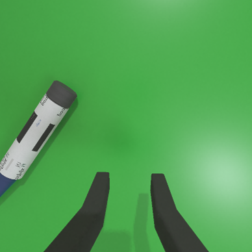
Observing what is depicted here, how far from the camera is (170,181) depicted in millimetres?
167

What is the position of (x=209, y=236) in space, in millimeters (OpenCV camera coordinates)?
(65, 86, 172)

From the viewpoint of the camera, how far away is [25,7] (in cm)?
15.6

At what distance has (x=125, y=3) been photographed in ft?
0.501

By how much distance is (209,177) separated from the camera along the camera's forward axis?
165 mm

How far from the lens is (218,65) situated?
0.508 ft

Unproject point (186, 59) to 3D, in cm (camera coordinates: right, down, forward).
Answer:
(4.1, -4.5, 15.5)

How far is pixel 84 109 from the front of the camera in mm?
163

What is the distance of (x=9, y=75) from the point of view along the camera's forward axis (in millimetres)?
163

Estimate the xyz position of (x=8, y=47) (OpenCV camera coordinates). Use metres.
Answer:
(-0.081, -0.054, 0.160)

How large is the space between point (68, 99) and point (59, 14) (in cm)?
5.8

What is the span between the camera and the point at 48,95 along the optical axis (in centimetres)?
14.7

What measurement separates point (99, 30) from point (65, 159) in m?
0.094

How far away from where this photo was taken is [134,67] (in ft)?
0.518
